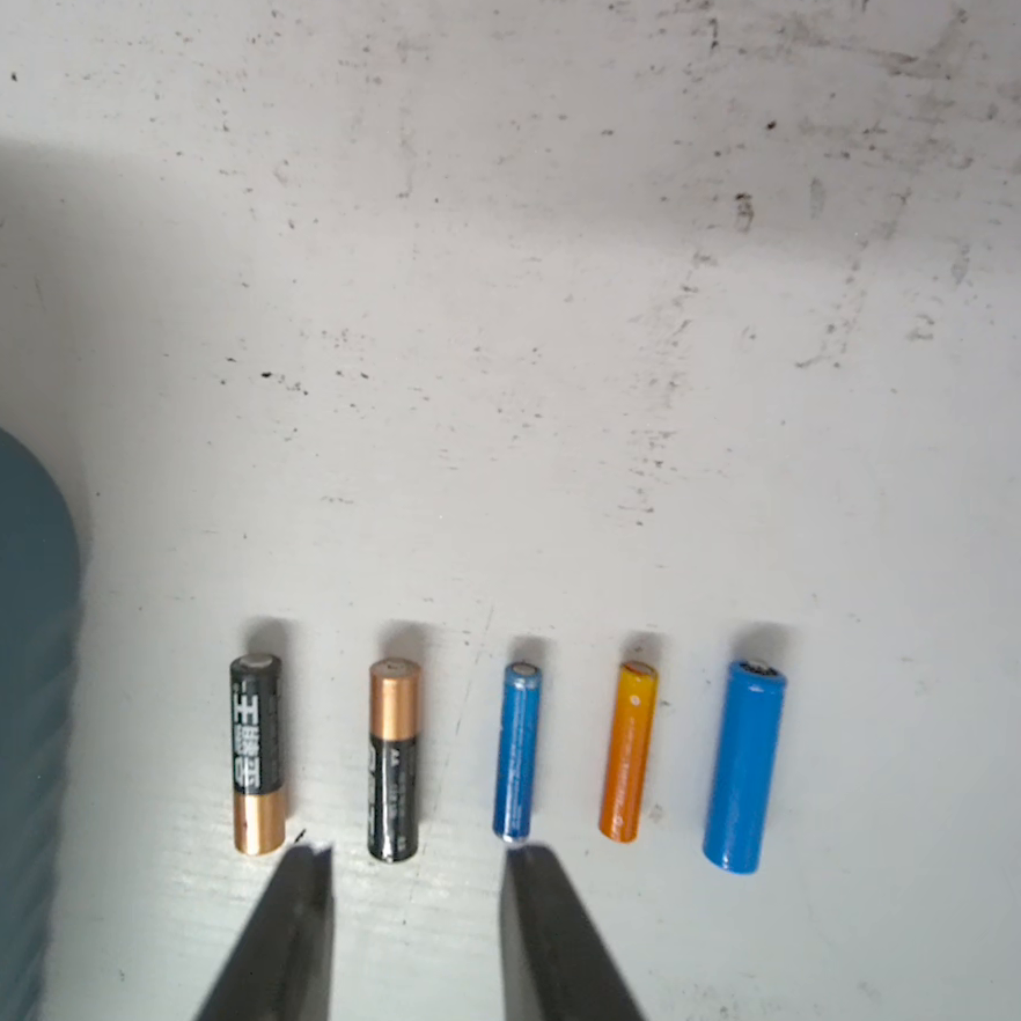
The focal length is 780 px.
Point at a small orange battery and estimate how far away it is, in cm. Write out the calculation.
Pixel: (639, 678)
Opposite edges: (616, 841), (640, 663)
Size in pixels = sqrt((640 - 616)^2 + (841 - 663)^2) = 180 px
Real size: about 4.6 cm
Distance from the camera = focal length * real size / size in pixels = 780 * 4.6 / 180 = 19.9 cm
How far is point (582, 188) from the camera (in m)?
0.200
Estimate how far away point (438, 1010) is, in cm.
22.4
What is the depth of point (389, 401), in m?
0.208
